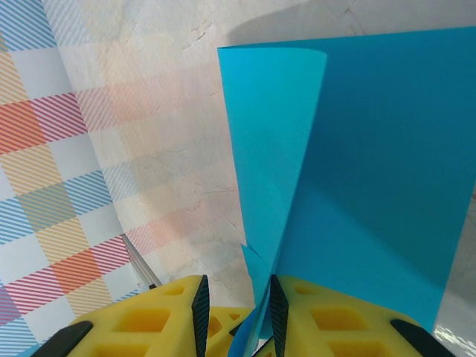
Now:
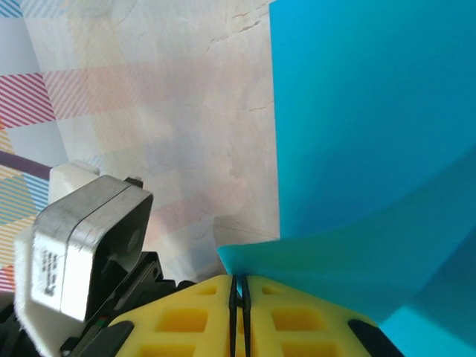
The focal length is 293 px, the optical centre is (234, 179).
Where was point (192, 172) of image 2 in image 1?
[184, 153]
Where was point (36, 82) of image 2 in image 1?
[70, 101]
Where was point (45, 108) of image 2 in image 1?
[78, 123]
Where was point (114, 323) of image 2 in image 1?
on the gripper
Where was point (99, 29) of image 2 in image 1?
[112, 49]
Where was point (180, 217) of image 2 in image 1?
[182, 194]
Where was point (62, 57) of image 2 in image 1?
[88, 76]
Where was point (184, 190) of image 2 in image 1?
[182, 168]
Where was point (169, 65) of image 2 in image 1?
[160, 70]
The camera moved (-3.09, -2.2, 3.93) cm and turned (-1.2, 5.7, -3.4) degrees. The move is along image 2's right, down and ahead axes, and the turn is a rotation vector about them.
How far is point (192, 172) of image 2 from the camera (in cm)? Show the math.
Same point in image 1: (184, 153)
Lens distortion: small
Without the rotation = (184, 153) rotated by (1.2, -5.7, 3.4) degrees = (155, 142)
Parallax in x = 155 - 192 = -37 px
Pixels from centre = 155 - 234 = -79 px
Depth = (focal length * move right - pixels from centre * move ahead) / parallax = (293 * (-3.09) - (-79) * 3.93) / (-37) = (-905.37 - (-310.47)) / (-37) = -594.9 / (-37) = 16.1 cm
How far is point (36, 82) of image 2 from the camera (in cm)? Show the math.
Same point in image 1: (70, 101)
Lens distortion: small
Without the rotation = (70, 101) rotated by (1.2, -5.7, 3.4) degrees = (34, 78)
Parallax in y = 78 - 82 = -4 px, too small to triangulate
Estimated depth: about 52.0 cm
